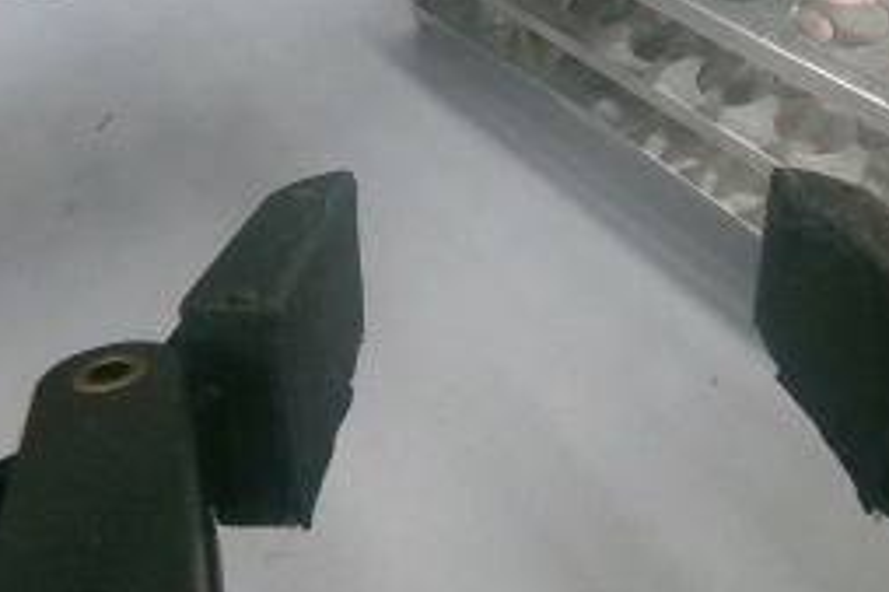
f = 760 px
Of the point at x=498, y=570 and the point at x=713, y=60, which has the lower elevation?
the point at x=498, y=570
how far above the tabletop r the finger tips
8.2 cm
